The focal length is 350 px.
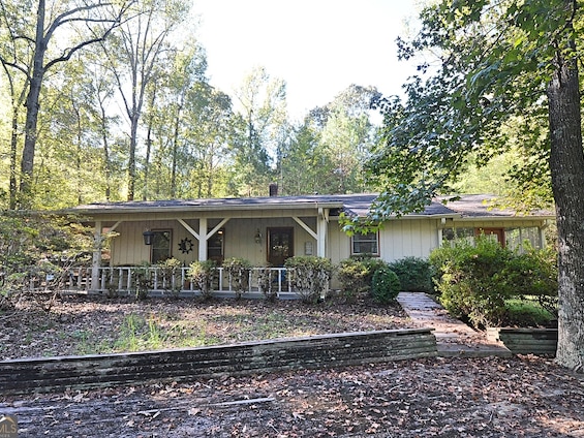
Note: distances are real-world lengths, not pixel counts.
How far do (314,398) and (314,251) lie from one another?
297 inches

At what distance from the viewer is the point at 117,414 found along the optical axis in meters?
3.11

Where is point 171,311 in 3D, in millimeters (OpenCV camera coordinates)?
(-2599, 1984, 7428)

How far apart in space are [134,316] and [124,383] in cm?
339

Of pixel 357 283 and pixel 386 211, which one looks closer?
pixel 386 211

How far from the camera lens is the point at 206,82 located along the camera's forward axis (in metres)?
22.9

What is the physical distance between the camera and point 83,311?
296 inches

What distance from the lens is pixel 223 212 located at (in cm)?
960

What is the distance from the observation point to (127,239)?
38.1ft

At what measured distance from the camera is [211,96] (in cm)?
2316

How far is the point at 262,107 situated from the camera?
25.1 m

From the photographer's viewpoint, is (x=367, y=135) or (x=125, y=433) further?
(x=367, y=135)

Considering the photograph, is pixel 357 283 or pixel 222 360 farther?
pixel 357 283

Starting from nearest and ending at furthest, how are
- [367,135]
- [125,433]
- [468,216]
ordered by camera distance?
[125,433]
[468,216]
[367,135]

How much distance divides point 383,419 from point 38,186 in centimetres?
1123

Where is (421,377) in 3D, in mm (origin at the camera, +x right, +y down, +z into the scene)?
(1435, 1766, 3925)

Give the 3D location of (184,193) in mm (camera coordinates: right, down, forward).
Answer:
(-7204, -1696, 23181)

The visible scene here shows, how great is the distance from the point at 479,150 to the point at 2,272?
27.5 ft

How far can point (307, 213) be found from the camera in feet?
30.2

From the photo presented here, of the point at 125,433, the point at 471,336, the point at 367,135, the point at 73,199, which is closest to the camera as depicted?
the point at 125,433

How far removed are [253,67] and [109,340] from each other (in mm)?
23122

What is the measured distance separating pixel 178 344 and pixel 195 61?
21504 mm

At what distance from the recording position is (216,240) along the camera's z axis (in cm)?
1136
